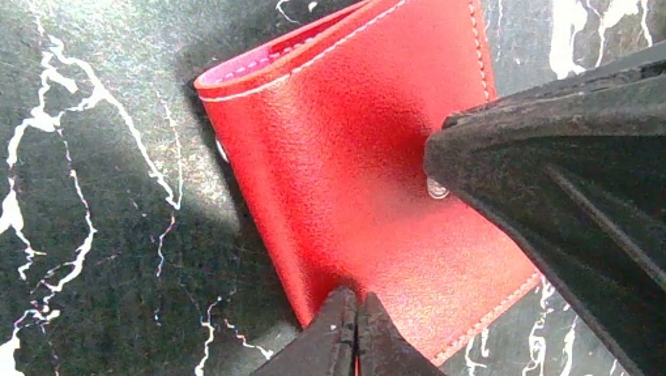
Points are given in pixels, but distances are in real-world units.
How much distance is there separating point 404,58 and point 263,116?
3.7 centimetres

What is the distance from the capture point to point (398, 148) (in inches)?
5.47

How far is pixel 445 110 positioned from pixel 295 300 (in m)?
0.062

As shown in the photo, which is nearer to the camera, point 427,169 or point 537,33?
point 427,169

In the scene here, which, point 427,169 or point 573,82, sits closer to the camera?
point 573,82

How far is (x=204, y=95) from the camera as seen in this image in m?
0.120

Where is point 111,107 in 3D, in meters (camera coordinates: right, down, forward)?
(-0.045, -0.016, 0.118)

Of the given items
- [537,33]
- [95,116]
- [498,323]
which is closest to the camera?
[95,116]

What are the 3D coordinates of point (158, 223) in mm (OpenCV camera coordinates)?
(-39, 8, 129)

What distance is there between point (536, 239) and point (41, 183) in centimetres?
10.3

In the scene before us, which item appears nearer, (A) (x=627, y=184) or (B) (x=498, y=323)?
(A) (x=627, y=184)

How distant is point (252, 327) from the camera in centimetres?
14.8

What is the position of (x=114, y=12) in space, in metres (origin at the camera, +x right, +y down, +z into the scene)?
(-0.042, -0.034, 0.114)

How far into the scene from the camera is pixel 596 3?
190 millimetres

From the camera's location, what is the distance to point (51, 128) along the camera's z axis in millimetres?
113

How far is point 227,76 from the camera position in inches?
4.83

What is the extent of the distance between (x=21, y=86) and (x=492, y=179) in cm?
9.5

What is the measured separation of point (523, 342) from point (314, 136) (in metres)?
0.142

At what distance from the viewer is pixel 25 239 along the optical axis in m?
0.115

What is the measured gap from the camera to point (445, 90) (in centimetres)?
14.2

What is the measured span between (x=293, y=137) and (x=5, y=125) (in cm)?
5.4

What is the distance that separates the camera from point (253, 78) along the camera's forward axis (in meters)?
0.116

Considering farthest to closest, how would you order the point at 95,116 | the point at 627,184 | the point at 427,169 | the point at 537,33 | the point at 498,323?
the point at 498,323, the point at 537,33, the point at 427,169, the point at 95,116, the point at 627,184
